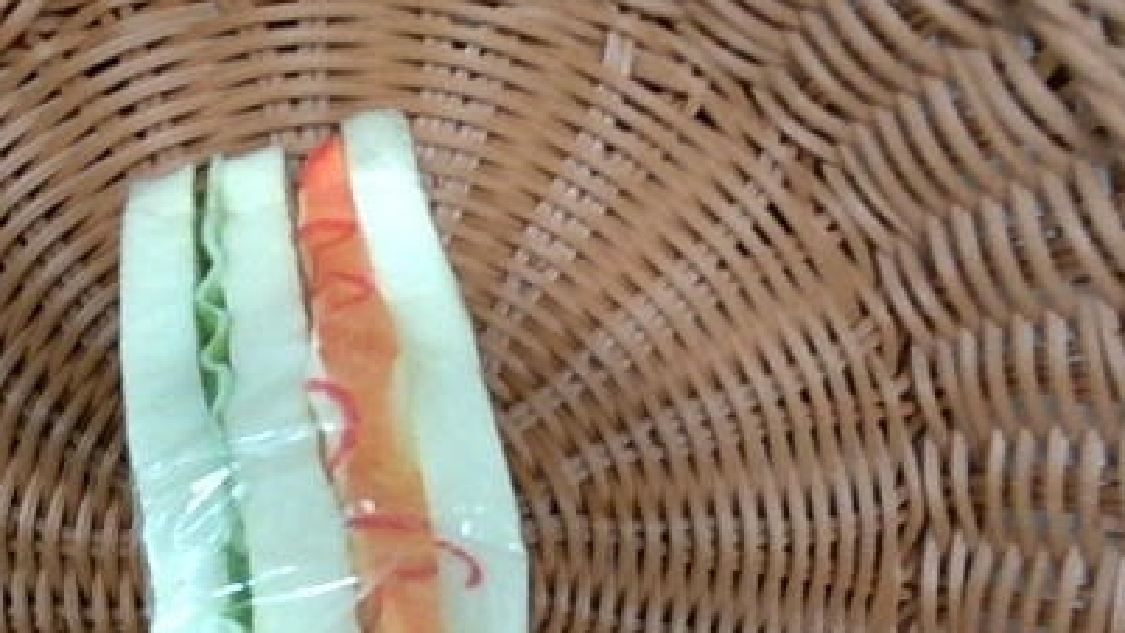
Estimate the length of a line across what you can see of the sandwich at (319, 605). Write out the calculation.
True span: about 4.7 cm
Edge pixels: (151, 620), (528, 587)
Apparent span = sqrt((528 - 151)^2 + (620 - 587)^2) = 378 px
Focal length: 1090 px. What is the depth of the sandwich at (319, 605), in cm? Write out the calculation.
Distance from the camera = focal length * true span / apparent span = 1090 * 4.7 / 378 = 13.6 cm
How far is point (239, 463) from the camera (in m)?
0.137
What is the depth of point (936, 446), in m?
0.207
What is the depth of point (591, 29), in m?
0.194
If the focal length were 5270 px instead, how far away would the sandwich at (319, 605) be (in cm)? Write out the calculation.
Distance from the camera = focal length * true span / apparent span = 5270 * 4.7 / 378 = 65.5 cm
